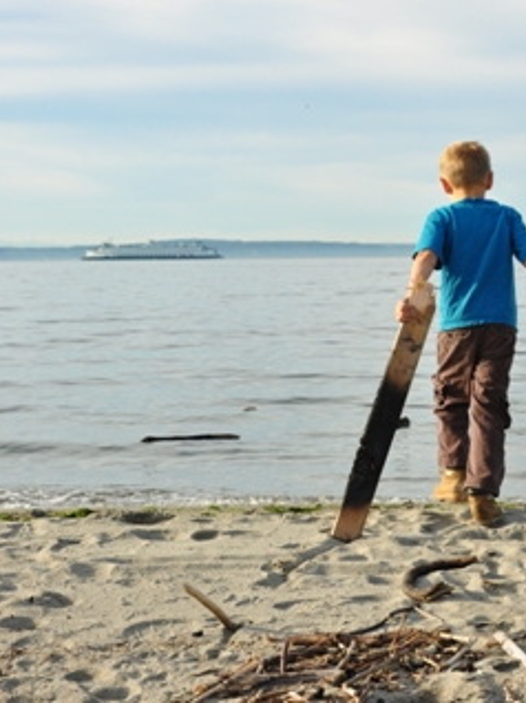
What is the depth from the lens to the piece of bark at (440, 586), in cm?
498.2
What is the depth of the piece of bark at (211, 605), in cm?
444.5
